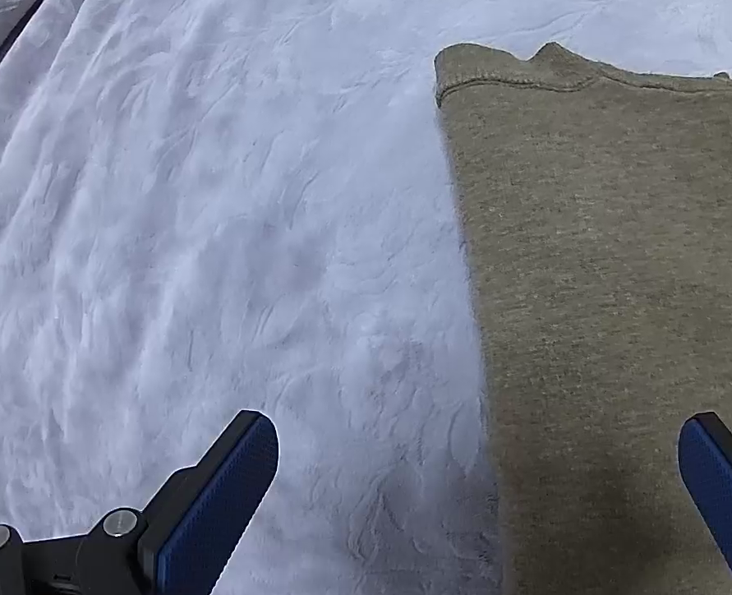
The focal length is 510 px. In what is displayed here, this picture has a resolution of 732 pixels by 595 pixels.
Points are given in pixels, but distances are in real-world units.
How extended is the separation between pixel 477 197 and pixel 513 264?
39 mm

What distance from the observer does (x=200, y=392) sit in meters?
0.286

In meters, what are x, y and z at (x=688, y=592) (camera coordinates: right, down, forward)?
(0.147, 0.151, 0.179)

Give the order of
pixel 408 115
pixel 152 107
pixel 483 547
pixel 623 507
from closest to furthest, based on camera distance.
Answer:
1. pixel 623 507
2. pixel 483 547
3. pixel 408 115
4. pixel 152 107

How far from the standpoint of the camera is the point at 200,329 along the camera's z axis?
29.0cm

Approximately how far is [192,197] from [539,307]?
0.709ft

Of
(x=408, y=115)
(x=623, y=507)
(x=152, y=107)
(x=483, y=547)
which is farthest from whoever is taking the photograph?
(x=152, y=107)

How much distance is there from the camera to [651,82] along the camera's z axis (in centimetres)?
22.0

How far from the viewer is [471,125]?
0.244 metres

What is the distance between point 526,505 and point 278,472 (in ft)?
0.452

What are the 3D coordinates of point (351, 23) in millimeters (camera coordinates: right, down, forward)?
(-16, -169, 284)

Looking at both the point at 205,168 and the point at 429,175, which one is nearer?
the point at 429,175

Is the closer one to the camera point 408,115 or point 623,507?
point 623,507

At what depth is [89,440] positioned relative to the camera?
11.95 inches

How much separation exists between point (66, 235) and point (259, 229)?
0.164 m

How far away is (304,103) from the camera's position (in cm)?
28.7

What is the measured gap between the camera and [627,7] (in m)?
0.239

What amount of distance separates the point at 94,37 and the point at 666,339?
1.466 ft

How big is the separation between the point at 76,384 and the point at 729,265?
0.398 metres

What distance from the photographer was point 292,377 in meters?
0.274

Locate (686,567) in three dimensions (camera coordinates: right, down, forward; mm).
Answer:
(144, 135, 180)

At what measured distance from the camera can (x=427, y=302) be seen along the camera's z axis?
0.255m

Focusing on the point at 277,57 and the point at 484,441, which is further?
the point at 277,57
